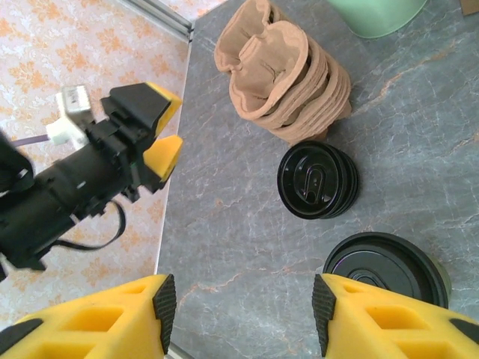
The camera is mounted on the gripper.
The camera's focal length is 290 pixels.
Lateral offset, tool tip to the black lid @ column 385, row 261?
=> 4.0 inches to the right
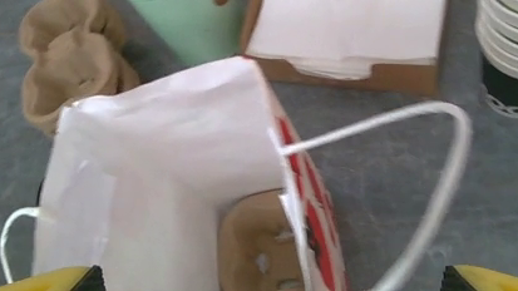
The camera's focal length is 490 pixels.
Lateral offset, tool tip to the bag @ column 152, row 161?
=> 3.3 inches to the left
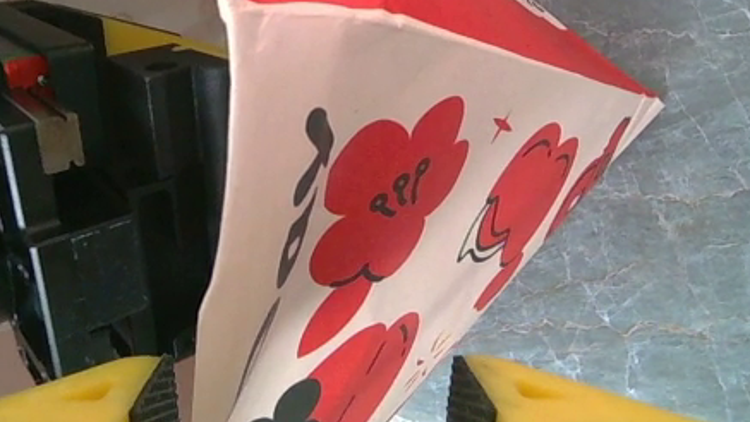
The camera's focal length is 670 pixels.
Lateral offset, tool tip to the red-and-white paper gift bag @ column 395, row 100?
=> 0.5 inches to the right
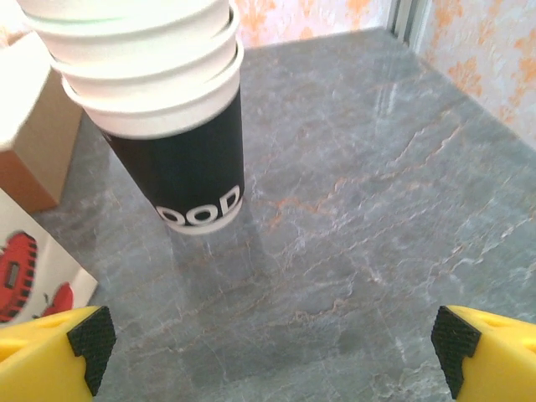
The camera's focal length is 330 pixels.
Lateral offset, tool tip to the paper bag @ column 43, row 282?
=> 4.4 inches to the left
